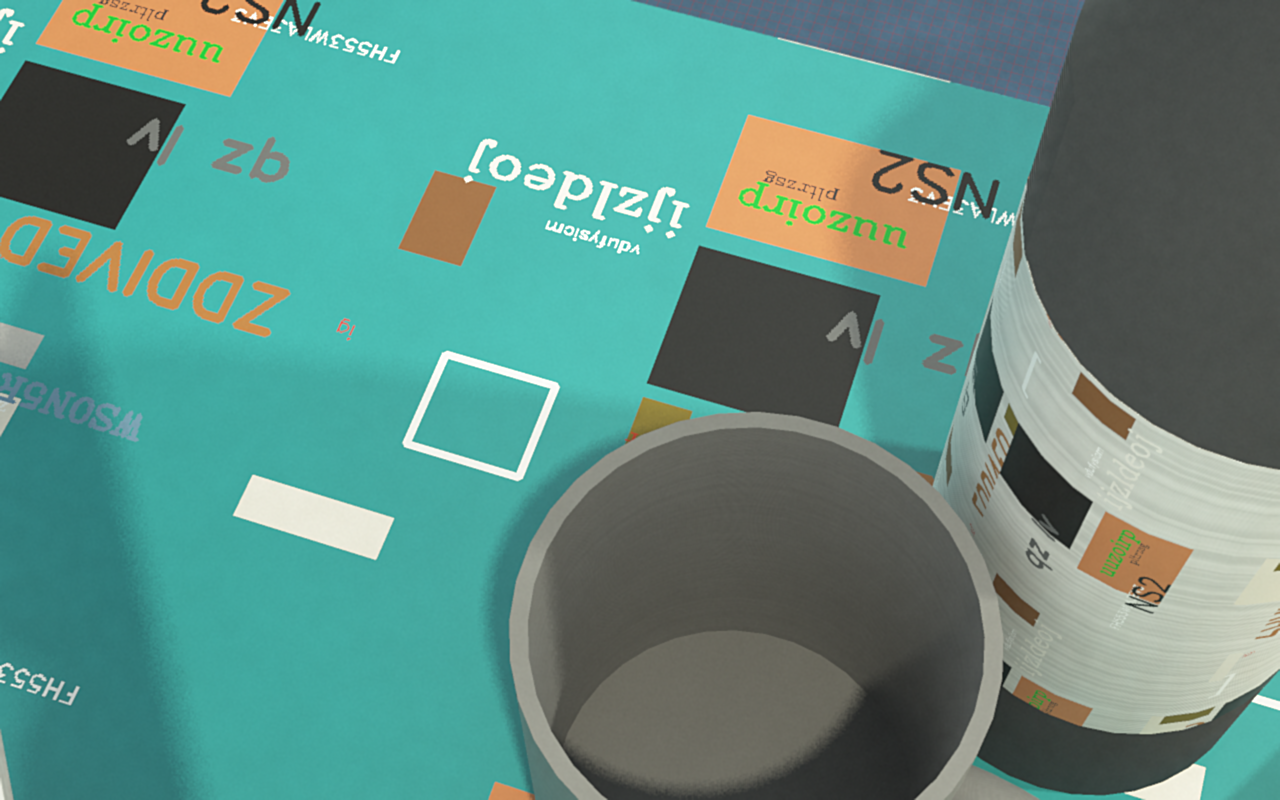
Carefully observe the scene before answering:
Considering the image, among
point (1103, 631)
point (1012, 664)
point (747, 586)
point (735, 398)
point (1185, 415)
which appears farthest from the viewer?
point (735, 398)

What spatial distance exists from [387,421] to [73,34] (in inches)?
5.76

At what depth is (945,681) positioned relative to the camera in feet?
1.09

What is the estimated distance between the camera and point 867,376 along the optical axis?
432mm

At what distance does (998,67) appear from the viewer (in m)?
1.62

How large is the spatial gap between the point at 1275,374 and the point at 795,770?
17.6cm

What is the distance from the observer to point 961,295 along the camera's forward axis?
44.3cm

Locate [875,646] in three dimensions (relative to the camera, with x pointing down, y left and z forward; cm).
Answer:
(4.9, -4.7, 36.9)

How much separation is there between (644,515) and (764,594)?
5.3cm

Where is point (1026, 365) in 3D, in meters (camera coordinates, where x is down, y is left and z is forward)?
(-0.005, -0.058, 0.278)

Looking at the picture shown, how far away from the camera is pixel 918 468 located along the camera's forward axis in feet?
1.38

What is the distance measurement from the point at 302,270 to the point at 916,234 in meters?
0.15

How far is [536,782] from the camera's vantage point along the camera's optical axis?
1.050 feet

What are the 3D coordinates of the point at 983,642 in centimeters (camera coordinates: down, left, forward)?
(3.9, -5.6, 29.7)

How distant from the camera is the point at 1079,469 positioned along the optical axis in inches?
10.94

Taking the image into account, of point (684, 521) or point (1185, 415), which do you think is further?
point (684, 521)

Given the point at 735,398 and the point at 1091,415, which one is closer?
the point at 1091,415

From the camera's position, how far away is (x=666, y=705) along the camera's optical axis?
0.39m

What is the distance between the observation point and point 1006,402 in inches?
11.46

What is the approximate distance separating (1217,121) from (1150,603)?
0.10 metres

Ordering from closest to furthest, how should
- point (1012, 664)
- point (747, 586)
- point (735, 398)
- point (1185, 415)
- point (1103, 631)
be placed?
point (1185, 415), point (1103, 631), point (1012, 664), point (747, 586), point (735, 398)

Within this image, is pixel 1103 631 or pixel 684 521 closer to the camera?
pixel 1103 631

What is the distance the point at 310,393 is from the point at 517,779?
106 mm
